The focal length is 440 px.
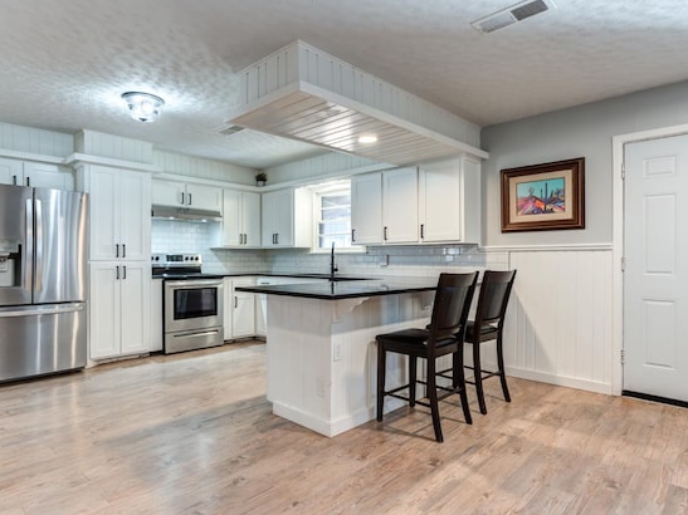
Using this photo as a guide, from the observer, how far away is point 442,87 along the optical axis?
3.39 metres

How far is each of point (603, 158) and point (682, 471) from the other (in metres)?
2.40

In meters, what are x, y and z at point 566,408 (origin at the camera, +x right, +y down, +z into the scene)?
(1.65, 1.12, 3.24)

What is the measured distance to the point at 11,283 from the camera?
3.94 m

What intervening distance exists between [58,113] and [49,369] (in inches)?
94.0

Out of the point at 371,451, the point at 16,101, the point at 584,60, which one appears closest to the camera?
the point at 371,451

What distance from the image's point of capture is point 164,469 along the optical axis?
7.55 feet

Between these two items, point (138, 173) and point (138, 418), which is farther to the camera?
point (138, 173)

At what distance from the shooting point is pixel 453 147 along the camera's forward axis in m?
3.88

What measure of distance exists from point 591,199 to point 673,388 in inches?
62.6

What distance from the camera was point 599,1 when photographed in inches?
91.1

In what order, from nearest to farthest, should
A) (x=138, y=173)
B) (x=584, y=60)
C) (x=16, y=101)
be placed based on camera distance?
1. (x=584, y=60)
2. (x=16, y=101)
3. (x=138, y=173)

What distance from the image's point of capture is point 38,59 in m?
2.96

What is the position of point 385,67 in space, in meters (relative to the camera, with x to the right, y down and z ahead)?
(0.28, -1.31, 3.02)

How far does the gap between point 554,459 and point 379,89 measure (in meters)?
2.61

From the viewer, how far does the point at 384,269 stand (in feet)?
16.8

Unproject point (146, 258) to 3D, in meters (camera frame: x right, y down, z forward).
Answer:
(-2.23, 0.01, 4.93)

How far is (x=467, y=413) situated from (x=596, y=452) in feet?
2.43

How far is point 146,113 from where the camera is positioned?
3597 millimetres

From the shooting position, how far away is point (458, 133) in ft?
13.3

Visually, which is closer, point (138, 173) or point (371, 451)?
point (371, 451)

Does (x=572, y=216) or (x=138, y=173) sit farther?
(x=138, y=173)

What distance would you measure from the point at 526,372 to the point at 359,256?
2307mm
